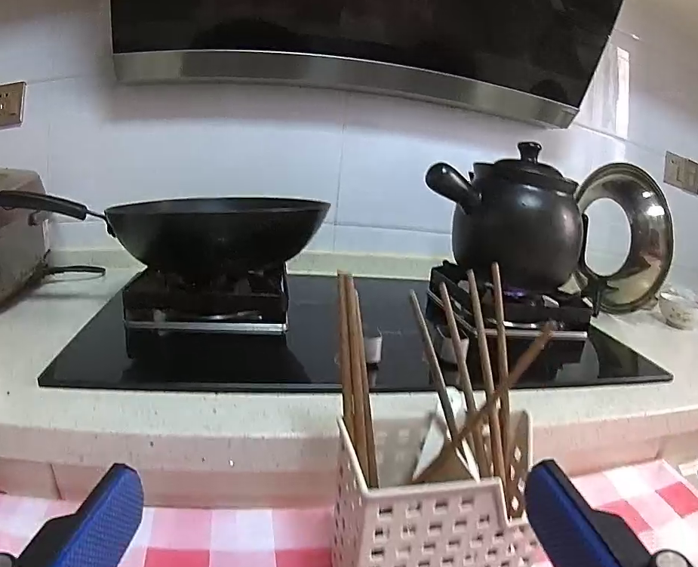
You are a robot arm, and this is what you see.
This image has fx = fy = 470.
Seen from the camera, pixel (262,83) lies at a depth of 84cm.
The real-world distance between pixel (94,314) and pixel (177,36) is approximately 48cm.
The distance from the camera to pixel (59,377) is 39cm.
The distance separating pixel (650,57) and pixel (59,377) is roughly 144cm.
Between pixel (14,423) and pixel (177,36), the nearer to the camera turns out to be pixel (14,423).
